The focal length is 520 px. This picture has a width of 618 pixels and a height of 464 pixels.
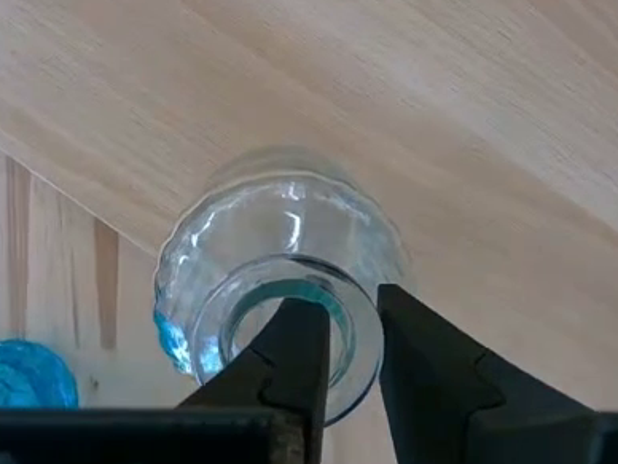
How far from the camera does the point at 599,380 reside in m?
0.203

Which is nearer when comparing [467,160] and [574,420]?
[574,420]

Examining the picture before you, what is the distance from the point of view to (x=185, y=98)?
20.1 cm

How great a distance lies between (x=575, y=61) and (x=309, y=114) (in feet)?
0.351

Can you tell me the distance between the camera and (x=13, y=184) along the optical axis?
24.7 centimetres

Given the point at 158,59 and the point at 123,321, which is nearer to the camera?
the point at 158,59

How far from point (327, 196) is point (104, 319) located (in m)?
0.182

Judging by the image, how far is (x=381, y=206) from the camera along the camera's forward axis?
0.202m

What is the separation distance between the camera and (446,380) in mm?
68

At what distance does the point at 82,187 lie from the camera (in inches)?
7.96

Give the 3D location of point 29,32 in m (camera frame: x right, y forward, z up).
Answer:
(-0.111, 0.201, 0.079)

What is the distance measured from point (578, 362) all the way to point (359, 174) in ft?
0.373

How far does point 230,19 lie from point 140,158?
0.065 metres

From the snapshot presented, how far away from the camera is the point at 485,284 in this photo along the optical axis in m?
0.202

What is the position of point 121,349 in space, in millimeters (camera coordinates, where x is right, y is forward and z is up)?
(-90, 248, -56)

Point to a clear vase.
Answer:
(274, 286)

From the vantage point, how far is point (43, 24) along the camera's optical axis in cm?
20.1

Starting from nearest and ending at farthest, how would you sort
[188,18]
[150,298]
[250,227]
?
[250,227] → [188,18] → [150,298]
